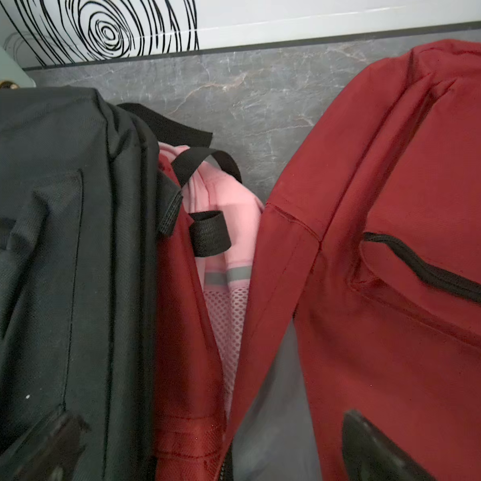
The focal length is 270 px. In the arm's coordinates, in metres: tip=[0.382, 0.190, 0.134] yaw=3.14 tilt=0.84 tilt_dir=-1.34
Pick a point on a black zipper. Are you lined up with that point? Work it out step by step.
Black zipper: at (434, 276)
Going straight down, the gripper lands at: (243, 376)
Offset right in the picture ≈ 0.129 m
Offset up in the picture ≈ 0.059 m
Picture right, in the arm's axes = (cos(yaw), sin(yaw)) = (cos(3.14), sin(3.14)) = (-1.000, 0.002)
Picture up, in the arm's axes = (-sin(yaw), cos(yaw)) = (-0.002, -1.000)
Move = offset right × picture right + offset up × picture up = 0.129 × (-1.000, 0.002) + 0.059 × (-0.002, -1.000) = (-0.129, -0.059) m
Target = tip + move = (0.382, 0.190) + (-0.129, -0.059) = (0.253, 0.131) m
Length of the move = √((-0.129)² + (-0.059)²) = 0.142 m
Lined up (within 0.02 m)? 0.142 ≥ 0.02, so no
